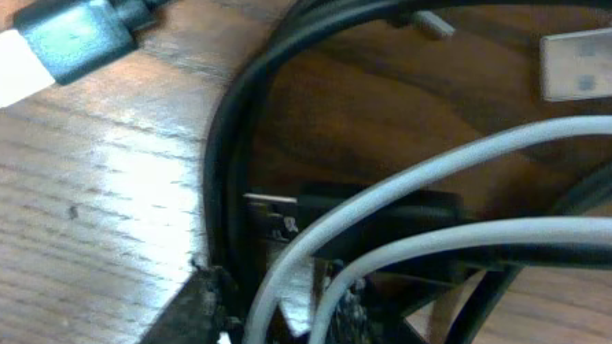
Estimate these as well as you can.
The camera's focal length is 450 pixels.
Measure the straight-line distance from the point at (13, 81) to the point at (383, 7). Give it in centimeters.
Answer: 7.6 cm
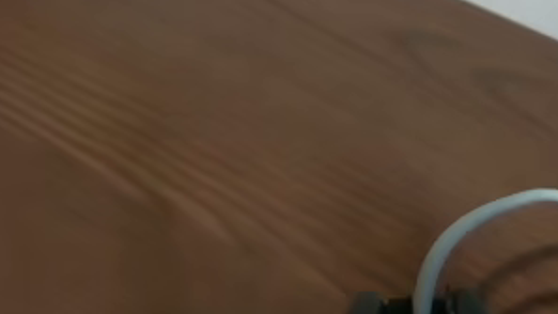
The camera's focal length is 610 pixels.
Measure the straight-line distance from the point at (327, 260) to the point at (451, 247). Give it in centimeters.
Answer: 7.8 cm
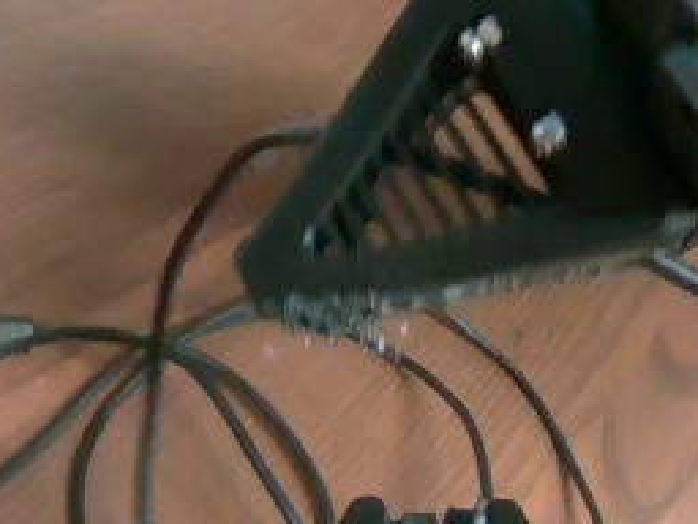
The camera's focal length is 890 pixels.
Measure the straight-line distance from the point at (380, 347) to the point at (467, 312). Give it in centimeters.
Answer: 5.9 cm
